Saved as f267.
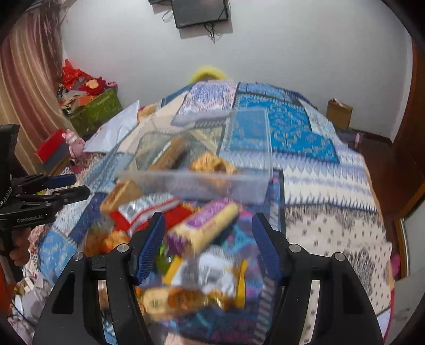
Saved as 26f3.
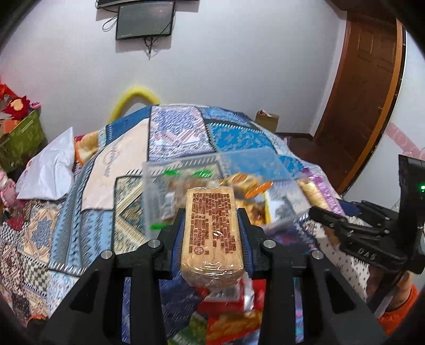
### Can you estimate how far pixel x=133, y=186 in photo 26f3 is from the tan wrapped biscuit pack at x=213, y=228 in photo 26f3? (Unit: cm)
28.5

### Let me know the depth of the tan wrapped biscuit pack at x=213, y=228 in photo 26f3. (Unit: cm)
9.9

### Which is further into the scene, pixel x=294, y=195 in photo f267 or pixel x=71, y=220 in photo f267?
pixel x=71, y=220 in photo f267

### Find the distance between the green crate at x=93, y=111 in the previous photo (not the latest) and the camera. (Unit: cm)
116.7

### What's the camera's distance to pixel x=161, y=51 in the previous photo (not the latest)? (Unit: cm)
106.7

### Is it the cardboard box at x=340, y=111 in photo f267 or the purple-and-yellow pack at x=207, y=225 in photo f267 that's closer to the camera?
purple-and-yellow pack

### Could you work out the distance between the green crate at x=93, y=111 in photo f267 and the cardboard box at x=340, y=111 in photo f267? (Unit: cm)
205.2

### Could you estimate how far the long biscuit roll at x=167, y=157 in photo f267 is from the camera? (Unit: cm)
30.9

